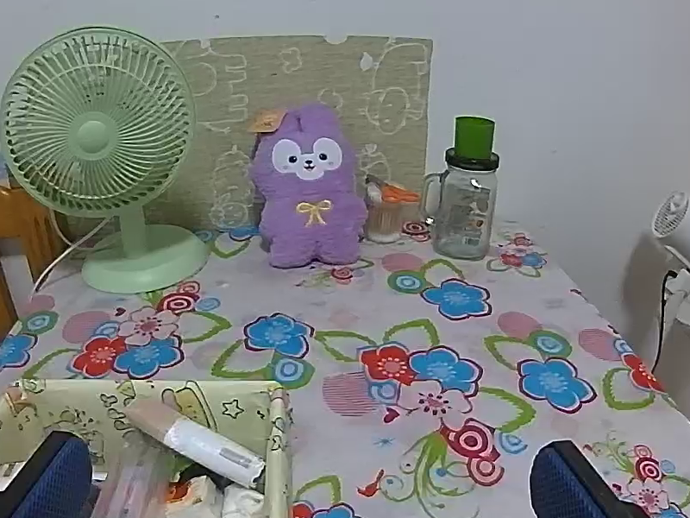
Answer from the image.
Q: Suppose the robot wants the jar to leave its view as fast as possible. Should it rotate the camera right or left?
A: left
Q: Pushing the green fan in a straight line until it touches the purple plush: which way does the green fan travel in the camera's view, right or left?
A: right
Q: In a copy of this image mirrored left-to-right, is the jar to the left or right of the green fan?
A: left
